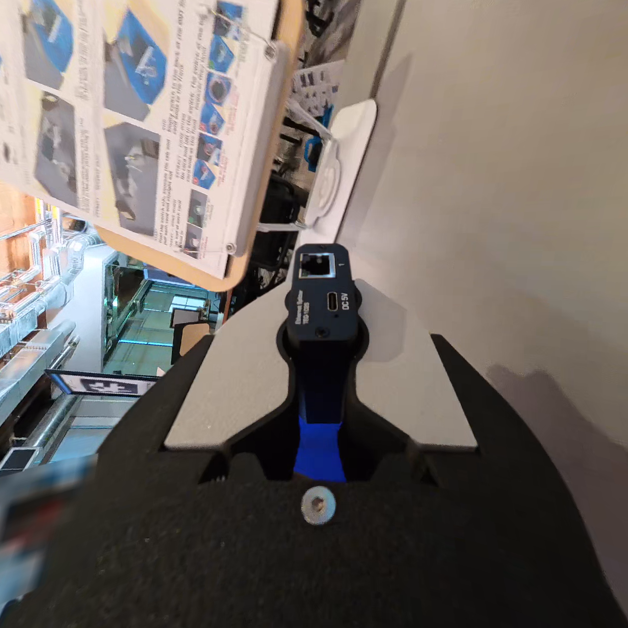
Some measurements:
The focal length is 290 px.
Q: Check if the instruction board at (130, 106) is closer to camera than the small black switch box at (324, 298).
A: No
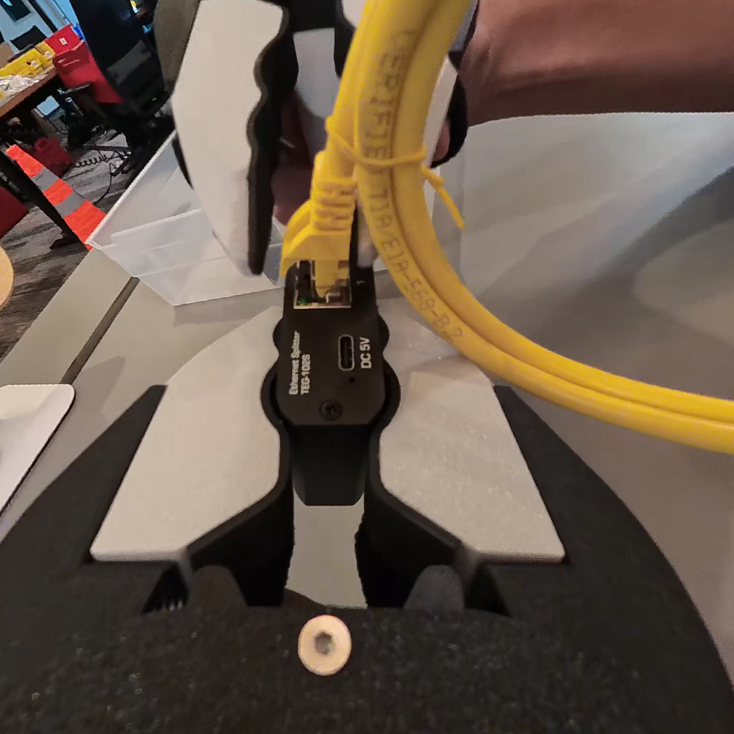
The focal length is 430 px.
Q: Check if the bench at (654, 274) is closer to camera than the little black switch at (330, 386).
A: No
